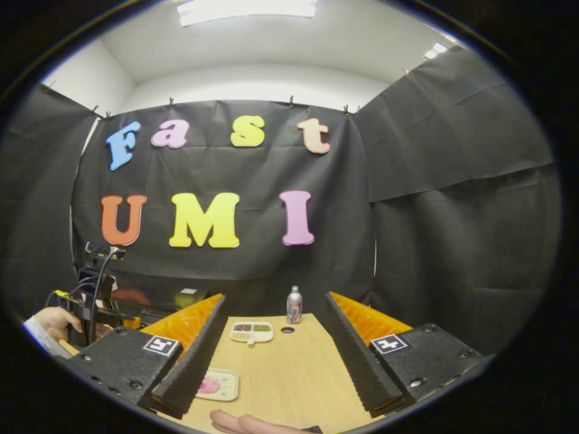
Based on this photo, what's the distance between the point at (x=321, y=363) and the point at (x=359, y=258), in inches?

26.3

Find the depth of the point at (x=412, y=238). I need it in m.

0.739

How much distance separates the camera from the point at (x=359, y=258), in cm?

96.9

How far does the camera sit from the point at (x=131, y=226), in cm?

73.2

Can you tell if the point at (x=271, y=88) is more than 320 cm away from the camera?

No

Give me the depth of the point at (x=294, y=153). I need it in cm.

99.1

